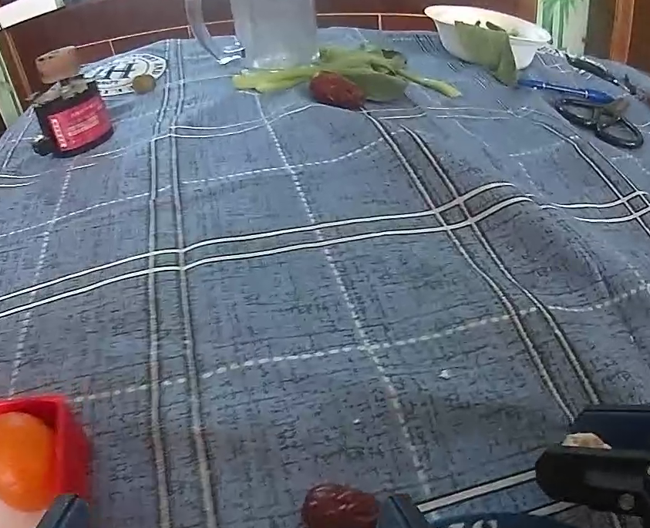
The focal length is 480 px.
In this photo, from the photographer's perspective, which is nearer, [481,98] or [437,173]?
[437,173]

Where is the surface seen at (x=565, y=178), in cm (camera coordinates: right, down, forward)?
(17.2, -6.9, 30.7)

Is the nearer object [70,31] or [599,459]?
[599,459]

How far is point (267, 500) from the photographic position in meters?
0.138

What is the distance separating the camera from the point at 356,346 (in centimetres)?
18.9

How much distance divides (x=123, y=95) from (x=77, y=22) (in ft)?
2.240

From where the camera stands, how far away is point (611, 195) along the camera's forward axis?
0.289 meters

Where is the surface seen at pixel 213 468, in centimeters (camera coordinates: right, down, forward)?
(-3.6, 6.8, 14.6)

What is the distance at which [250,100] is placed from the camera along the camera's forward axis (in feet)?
1.305

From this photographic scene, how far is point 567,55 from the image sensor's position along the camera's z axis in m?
0.598

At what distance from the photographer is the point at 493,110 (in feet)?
1.289

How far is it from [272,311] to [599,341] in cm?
15.2

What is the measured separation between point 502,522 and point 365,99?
344 mm

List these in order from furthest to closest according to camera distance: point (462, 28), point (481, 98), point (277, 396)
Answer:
point (462, 28), point (481, 98), point (277, 396)

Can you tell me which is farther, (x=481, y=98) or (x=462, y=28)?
(x=462, y=28)

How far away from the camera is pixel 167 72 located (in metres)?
0.490

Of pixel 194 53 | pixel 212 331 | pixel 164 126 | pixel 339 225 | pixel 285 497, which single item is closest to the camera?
pixel 285 497

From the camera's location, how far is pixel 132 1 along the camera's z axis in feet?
2.859

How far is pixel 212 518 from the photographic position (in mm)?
132

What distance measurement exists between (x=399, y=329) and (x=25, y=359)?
169mm

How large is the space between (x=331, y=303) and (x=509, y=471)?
0.102 m

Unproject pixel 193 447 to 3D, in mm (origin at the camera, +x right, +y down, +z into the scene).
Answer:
(-45, 64, 152)

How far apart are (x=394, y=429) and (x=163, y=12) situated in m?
1.022
